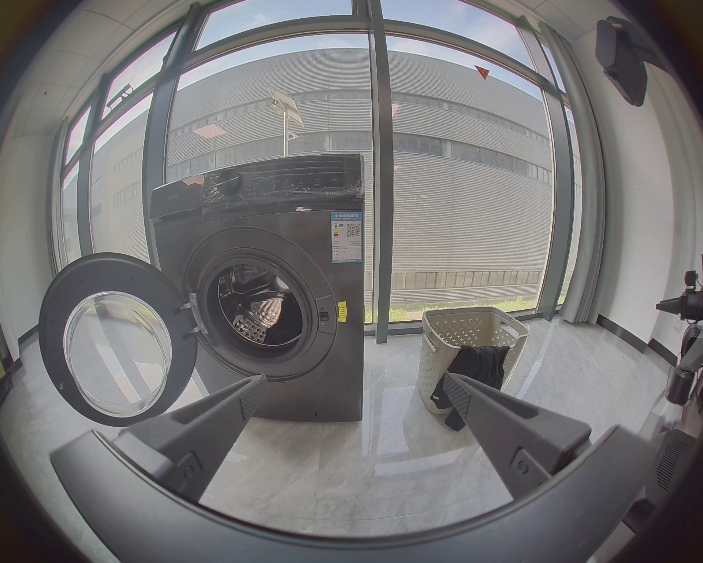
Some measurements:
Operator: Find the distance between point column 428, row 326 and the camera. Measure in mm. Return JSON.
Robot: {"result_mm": 627}
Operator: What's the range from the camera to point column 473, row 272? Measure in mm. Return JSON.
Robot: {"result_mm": 1146}
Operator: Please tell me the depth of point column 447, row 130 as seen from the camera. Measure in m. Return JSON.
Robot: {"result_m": 0.836}
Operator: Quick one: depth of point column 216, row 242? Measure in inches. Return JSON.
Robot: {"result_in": 15.8}
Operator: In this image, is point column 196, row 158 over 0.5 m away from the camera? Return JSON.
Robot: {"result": true}
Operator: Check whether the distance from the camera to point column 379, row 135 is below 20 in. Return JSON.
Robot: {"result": false}
